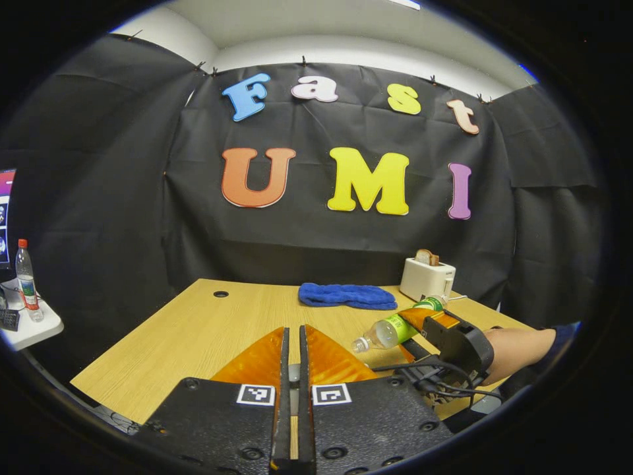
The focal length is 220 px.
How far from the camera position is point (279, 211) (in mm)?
780

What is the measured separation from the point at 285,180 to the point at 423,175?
1.896ft

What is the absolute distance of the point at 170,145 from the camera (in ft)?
2.254

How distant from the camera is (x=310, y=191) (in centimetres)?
79.0

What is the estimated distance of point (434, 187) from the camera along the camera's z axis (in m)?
0.775

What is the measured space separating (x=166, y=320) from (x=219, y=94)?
1168 mm

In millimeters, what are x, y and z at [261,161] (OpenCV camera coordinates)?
(-218, -353, 791)

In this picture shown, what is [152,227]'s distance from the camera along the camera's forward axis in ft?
2.157

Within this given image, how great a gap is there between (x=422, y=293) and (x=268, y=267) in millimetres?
570

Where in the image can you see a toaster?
(426, 280)

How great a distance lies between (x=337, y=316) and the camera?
55.9 cm

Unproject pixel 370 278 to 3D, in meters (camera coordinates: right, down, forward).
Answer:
(0.215, 0.179, 0.800)

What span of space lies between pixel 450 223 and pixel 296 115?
85.8 centimetres

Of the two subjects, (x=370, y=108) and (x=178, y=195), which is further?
(x=370, y=108)

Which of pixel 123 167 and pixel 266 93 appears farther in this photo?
pixel 266 93

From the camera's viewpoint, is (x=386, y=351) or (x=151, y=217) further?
(x=151, y=217)

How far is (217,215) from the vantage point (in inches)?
29.53

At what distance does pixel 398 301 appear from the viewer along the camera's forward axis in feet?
2.190
